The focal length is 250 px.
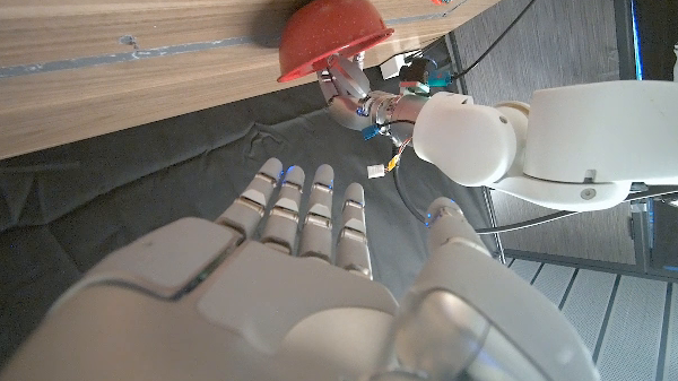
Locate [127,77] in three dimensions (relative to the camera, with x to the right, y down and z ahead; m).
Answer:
(-0.259, -0.127, 0.311)

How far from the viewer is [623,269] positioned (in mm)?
1560

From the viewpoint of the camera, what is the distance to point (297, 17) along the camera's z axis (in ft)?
0.98

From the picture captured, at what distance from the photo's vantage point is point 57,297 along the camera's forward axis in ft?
1.38

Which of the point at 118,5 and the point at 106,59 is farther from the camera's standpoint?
the point at 106,59

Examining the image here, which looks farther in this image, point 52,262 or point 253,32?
point 52,262

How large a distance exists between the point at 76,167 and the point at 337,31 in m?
0.50

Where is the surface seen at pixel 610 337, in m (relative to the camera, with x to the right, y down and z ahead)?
(1.394, 0.699, 1.266)

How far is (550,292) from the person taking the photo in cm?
158.2

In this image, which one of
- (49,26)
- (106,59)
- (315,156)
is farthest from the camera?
(315,156)

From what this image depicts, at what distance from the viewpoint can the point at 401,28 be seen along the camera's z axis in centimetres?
57.5

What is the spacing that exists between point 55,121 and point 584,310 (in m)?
2.21

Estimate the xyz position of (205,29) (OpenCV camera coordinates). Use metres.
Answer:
(-0.148, -0.163, 0.285)

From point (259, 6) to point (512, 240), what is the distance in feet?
7.64

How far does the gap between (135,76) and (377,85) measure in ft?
2.19

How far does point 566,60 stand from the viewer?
149.7 cm

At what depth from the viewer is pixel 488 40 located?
1732 millimetres

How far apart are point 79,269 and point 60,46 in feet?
1.27

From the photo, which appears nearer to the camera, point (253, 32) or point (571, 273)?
point (253, 32)

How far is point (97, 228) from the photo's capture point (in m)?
0.45

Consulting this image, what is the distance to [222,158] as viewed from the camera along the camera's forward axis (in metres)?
0.56

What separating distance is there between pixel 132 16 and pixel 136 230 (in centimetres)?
38.6

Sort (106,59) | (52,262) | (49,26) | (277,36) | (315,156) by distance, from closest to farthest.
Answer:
(49,26), (106,59), (277,36), (52,262), (315,156)
